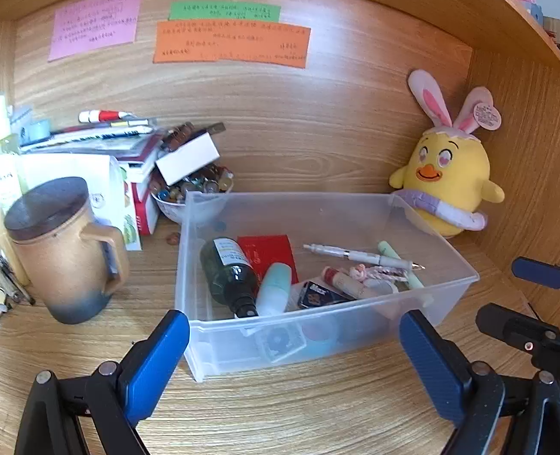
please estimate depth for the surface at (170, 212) 300 mm from the camera.
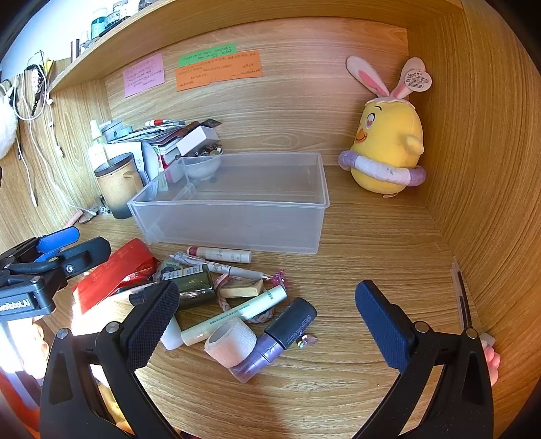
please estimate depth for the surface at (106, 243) 118 mm from the camera.
